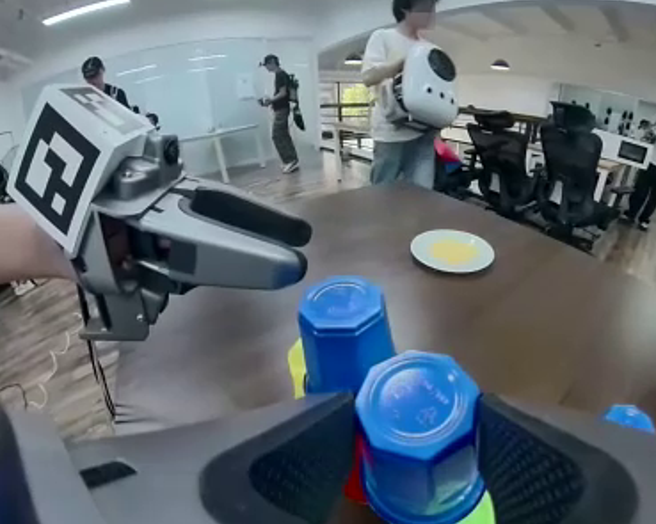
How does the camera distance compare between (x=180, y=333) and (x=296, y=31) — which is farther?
(x=296, y=31)

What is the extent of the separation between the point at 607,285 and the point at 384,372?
0.489 metres

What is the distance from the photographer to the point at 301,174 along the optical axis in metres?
4.217

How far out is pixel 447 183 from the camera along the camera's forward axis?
1945 mm

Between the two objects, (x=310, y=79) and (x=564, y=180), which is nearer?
(x=564, y=180)

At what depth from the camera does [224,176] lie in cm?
435.7

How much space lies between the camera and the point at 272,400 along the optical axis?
275 millimetres

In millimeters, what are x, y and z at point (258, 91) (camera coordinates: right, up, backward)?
(-1478, 3170, -4825)

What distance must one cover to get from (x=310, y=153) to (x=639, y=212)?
569.2 centimetres

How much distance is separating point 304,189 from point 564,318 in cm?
351.0

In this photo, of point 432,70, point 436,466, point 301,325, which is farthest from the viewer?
point 432,70

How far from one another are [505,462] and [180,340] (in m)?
0.410

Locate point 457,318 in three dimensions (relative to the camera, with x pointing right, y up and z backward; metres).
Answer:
(0.167, -0.077, -0.318)

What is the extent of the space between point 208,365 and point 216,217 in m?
0.200

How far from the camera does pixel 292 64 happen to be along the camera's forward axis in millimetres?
4795

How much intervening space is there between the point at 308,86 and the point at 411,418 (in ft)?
20.250

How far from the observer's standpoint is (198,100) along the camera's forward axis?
4.511 m

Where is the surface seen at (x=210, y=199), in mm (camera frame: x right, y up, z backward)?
(-93, 48, -215)

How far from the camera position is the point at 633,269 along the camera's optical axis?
120.1 cm

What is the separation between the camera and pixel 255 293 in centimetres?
43.8

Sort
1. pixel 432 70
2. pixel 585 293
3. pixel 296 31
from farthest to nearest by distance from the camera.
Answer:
pixel 296 31 → pixel 432 70 → pixel 585 293

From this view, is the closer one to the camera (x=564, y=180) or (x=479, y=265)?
(x=479, y=265)

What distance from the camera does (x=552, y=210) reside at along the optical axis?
53.55 inches
